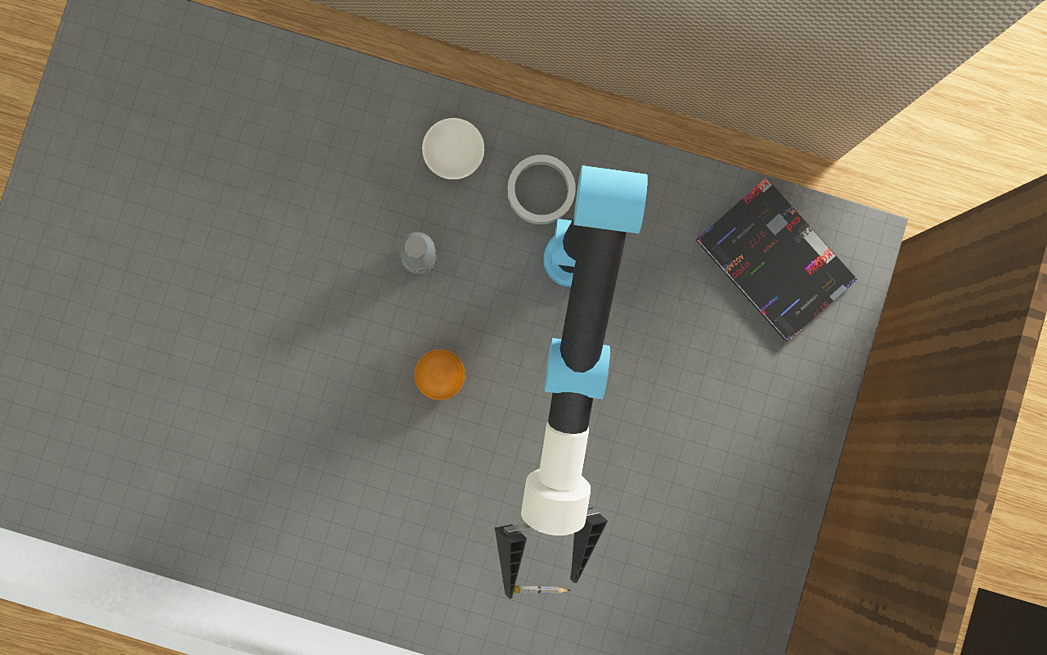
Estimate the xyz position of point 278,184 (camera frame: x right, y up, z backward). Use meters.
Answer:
(-0.347, 0.202, -2.173)

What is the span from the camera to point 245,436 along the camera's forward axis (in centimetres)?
214.6

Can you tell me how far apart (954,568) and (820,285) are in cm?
56.8

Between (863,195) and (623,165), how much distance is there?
0.921 m

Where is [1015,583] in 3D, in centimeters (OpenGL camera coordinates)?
(93.4, -48.5, -291.0)

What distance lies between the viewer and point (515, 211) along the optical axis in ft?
7.121

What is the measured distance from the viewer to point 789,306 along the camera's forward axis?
7.103 feet

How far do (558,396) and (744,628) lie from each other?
62.6cm

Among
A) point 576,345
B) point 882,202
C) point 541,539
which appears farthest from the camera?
point 882,202

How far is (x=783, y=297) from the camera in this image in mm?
2166

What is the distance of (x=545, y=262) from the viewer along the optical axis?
2.145m

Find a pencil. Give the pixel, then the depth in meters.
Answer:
[539, 589], 1.809 meters

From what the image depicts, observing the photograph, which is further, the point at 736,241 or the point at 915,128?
the point at 915,128

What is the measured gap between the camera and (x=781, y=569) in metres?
2.156

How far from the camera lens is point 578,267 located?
157.2cm

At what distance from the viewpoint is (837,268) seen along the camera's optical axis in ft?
7.123

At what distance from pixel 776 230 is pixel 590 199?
746 mm
